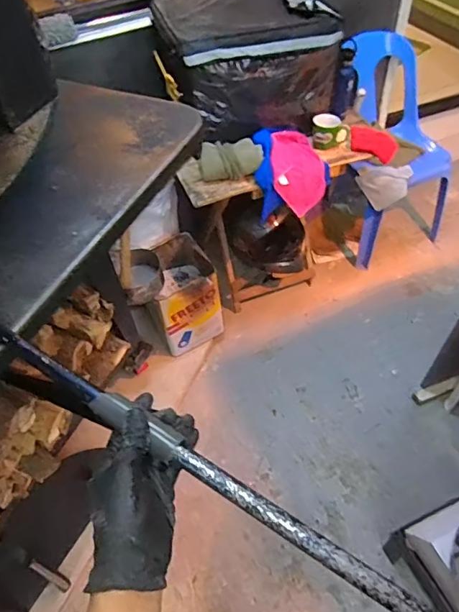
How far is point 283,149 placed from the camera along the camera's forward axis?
1487mm

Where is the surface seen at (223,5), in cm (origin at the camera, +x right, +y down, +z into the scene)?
(-1.9, -92.7, 141.3)

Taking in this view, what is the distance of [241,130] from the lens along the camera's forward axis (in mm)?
1420

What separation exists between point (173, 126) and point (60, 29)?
3.069ft

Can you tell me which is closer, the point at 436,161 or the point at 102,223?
the point at 102,223

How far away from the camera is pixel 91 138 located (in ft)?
2.468

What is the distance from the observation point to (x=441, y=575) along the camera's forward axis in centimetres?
116.6

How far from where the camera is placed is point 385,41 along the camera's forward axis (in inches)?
65.76

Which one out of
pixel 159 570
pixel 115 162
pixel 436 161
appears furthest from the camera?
pixel 436 161

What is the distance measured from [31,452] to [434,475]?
1198 millimetres

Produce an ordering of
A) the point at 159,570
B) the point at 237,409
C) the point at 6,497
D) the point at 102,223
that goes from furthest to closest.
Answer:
the point at 237,409, the point at 6,497, the point at 102,223, the point at 159,570

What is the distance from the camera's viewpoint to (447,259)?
2.130m

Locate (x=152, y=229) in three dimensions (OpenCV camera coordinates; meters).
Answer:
(-0.266, -0.267, 1.612)

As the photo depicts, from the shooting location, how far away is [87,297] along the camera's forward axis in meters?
1.267

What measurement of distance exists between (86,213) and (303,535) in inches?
19.36

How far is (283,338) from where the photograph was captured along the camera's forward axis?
6.043ft

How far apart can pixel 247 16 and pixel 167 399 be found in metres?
1.297

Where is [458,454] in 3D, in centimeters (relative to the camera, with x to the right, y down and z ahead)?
(72.2, 46.8, 153.3)

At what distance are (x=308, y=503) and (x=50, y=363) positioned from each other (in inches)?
48.90

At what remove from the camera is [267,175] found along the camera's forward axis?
137.3 cm

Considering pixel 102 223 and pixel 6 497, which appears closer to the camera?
pixel 102 223

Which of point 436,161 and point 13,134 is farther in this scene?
point 436,161

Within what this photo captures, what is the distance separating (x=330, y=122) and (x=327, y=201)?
70.3 cm
